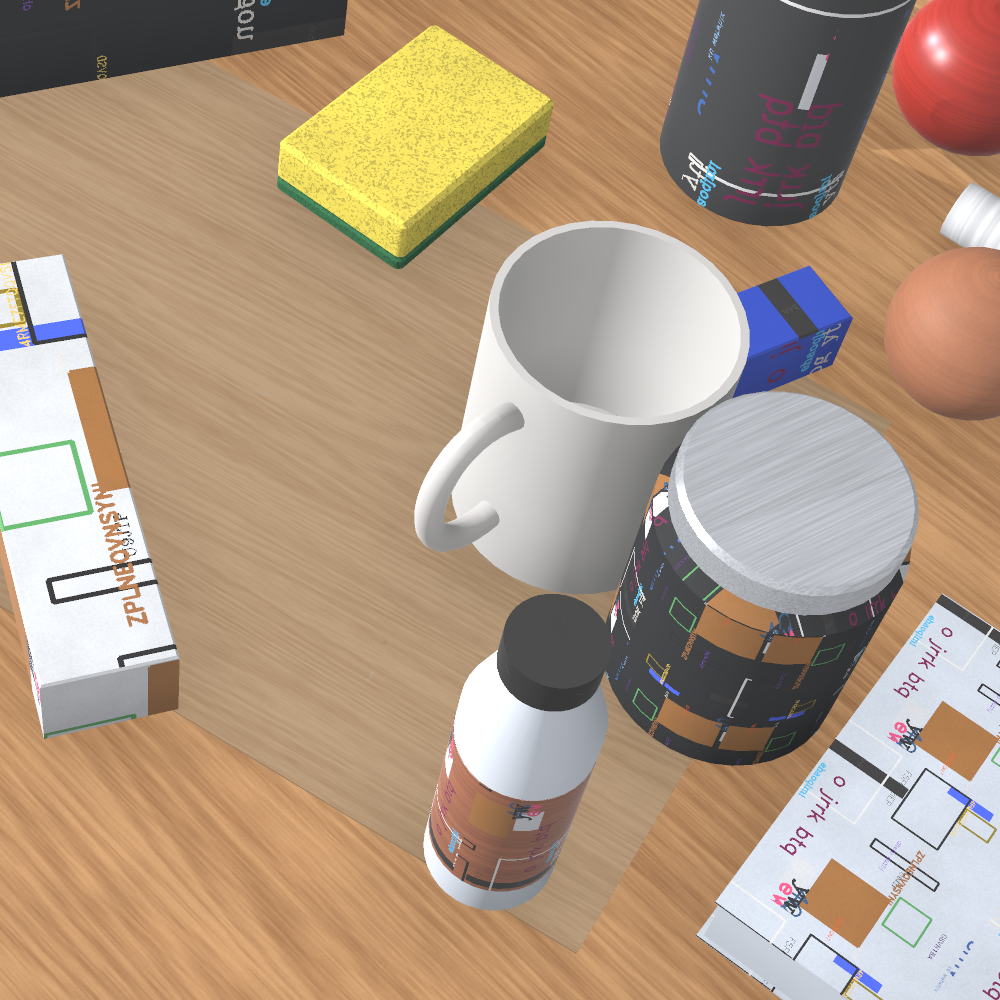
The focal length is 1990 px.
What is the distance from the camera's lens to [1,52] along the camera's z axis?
0.791 metres

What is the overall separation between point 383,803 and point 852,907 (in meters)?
0.154

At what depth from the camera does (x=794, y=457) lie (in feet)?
2.031

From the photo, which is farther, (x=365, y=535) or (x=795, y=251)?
(x=795, y=251)

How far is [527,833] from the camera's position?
1.943ft

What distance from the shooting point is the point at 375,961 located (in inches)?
24.54

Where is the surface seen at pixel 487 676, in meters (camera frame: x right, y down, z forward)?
(-0.004, 0.050, 0.560)

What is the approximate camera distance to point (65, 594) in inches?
25.24

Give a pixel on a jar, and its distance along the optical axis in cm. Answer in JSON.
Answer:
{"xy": [759, 576], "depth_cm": 59.2}

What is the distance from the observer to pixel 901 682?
67.8 centimetres

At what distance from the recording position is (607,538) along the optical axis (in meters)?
0.684

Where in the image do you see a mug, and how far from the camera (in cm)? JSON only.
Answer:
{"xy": [598, 353], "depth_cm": 73.2}

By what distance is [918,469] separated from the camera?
76.9 centimetres

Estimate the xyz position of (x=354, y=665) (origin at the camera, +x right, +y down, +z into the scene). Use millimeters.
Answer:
(-50, 57, 682)

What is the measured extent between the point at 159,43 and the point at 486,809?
0.390 meters

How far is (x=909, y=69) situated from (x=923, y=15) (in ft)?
0.079

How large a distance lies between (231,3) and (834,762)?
40.0 centimetres

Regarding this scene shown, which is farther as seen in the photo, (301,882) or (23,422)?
(23,422)

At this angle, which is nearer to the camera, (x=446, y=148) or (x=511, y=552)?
(x=511, y=552)
